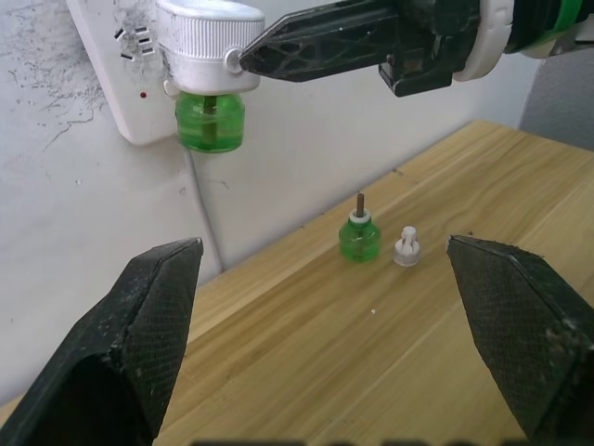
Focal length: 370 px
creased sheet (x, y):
Creased sheet not visible
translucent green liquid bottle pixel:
(210, 119)
